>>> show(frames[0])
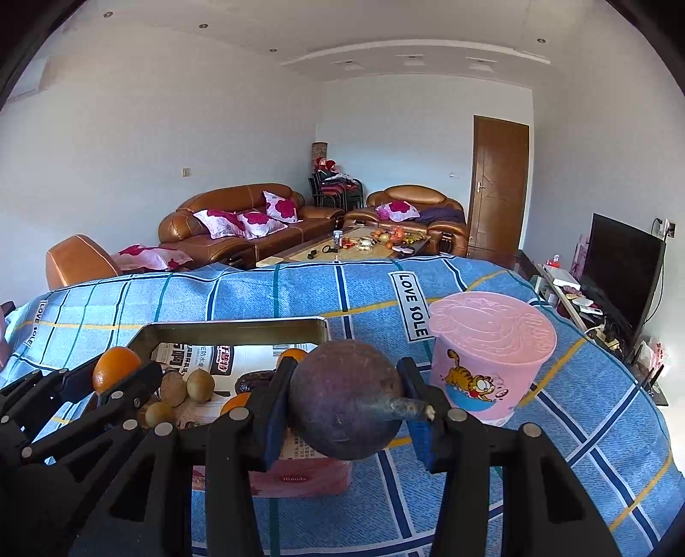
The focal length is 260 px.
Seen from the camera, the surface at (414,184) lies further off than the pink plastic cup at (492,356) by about 12 feet.
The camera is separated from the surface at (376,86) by 11 feet.
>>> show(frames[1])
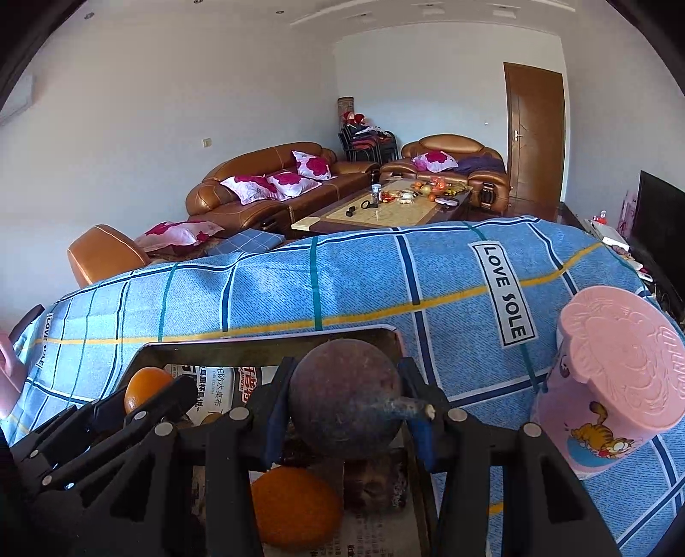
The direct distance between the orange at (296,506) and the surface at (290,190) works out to 8 feet.
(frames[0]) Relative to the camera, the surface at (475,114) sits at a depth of 9 feet.
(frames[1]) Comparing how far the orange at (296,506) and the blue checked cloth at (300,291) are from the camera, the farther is the blue checked cloth.
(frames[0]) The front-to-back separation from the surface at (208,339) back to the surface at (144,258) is 3 feet.
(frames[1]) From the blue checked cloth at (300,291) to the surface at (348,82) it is 15 feet.
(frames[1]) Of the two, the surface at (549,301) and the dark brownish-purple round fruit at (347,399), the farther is the surface at (549,301).
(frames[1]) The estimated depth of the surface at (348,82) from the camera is 10 feet.
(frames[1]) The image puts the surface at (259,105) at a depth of 8 feet.
